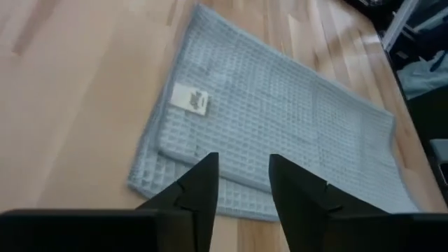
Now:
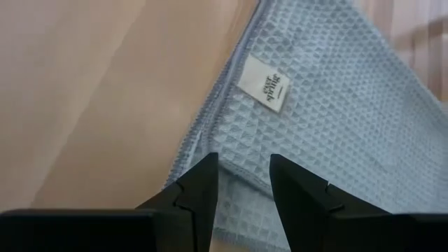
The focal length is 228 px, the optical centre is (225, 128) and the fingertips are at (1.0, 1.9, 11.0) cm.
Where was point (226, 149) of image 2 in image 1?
[169, 144]
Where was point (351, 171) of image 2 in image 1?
[276, 147]
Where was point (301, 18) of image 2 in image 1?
[211, 53]
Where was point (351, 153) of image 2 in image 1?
[274, 135]
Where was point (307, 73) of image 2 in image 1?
[223, 86]
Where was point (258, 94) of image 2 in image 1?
[187, 106]
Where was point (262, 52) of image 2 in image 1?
[185, 78]
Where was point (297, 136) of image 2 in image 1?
[224, 129]
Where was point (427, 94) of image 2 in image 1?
[330, 84]
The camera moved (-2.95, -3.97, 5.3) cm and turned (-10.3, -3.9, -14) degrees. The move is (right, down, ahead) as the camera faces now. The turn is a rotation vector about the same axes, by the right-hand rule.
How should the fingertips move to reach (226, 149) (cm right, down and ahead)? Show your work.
In image 1: (169, 144)
Lens distortion: small
With the camera's turn undone = (169, 144) rotated by (10.3, 3.9, 14) degrees = (187, 91)
Disparity in y = 91 - 149 = -58 px
Pixels from centre = 91 - 128 = -37 px
Depth = (focal length × move down - pixels from centre × move ahead) / disparity = (228 × (-3.97) - (-37) × 5.3) / (-58) = (-905.16 - (-196.1)) / (-58) = -709.06 / (-58) = 12.2 cm
Right of the camera = (x - centre x) × depth / focal length = (226 - 225) × 12.2 / 228 = 0.1 cm
Down from the camera = (y - centre y) × depth / focal length = (149 - 128) × 12.2 / 228 = 1.1 cm
From the fingertips = (right, down, depth) - fingertips = (0.1, 1.1, 12.2) - (1.0, 1.9, 11.0) = (-0.9, -0.8, 1.2) cm
Between the fingers? maybe
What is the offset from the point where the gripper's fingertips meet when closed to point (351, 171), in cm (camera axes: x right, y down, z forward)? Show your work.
In image 1: (276, 147)
Lens distortion: small
With the camera's turn undone = (276, 147) rotated by (10.3, 3.9, 14) degrees = (291, 120)
Disparity in x = 291 - 351 = -60 px
Pixels from centre = 291 - 225 = 66 px
Depth = (focal length × move right - pixels from centre × move ahead) / disparity = (228 × (-2.95) - 66 × 5.3) / (-60) = (-672.6 - 349.8) / (-60) = -1022.4 / (-60) = 17.0 cm
Right of the camera = (x - centre x) × depth / focal length = (351 - 225) × 17.0 / 228 = 9.4 cm
Down from the camera = (y - centre y) × depth / focal length = (171 - 128) × 17.0 / 228 = 3.2 cm
From the fingertips = (right, down, depth) - fingertips = (9.4, 3.2, 17.0) - (1.0, 1.9, 11.0) = (8.4, 1.3, 6.0) cm
Between the fingers? no
